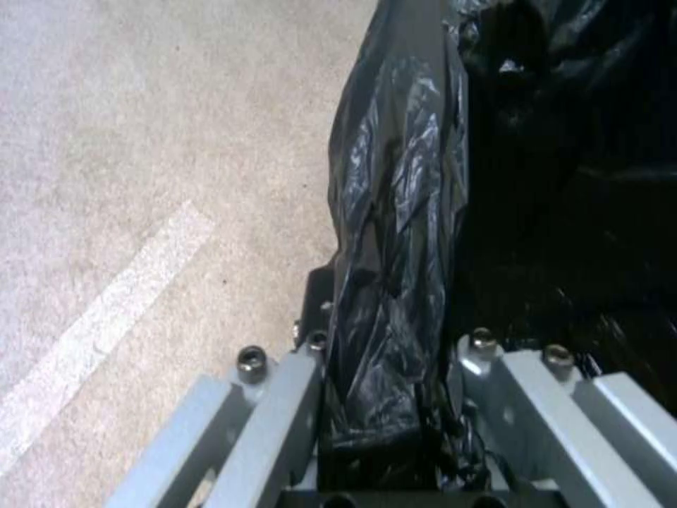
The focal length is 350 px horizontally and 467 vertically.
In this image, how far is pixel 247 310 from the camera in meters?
0.327

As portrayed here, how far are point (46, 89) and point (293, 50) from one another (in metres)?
0.298

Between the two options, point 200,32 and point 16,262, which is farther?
point 200,32

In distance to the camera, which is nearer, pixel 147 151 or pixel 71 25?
pixel 147 151

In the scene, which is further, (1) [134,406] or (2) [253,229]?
(2) [253,229]

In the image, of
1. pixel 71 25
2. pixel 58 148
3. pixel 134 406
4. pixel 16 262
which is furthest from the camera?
pixel 71 25

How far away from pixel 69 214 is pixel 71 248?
0.032 m

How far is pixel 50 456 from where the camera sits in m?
0.283

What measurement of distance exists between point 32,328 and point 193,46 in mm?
293

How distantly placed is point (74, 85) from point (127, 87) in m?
0.064

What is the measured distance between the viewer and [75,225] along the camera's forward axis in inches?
13.85

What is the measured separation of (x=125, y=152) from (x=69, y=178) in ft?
0.194

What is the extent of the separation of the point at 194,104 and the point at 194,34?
0.089 meters

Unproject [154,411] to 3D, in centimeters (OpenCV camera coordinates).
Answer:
(-16.0, 9.7, 29.6)

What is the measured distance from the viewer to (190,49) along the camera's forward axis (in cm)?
43.3

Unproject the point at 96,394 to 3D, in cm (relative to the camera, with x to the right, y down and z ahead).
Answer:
(-21.2, 8.8, 29.9)

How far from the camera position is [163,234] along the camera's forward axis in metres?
0.351

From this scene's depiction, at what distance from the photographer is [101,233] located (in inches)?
13.77

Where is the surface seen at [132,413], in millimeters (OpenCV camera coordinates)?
(-178, 98, 295)

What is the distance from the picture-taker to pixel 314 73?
1.393 ft

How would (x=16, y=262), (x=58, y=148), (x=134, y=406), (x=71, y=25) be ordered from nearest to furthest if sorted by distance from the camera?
(x=134, y=406), (x=16, y=262), (x=58, y=148), (x=71, y=25)

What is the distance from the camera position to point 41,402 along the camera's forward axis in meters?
0.296

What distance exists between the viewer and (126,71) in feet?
1.379
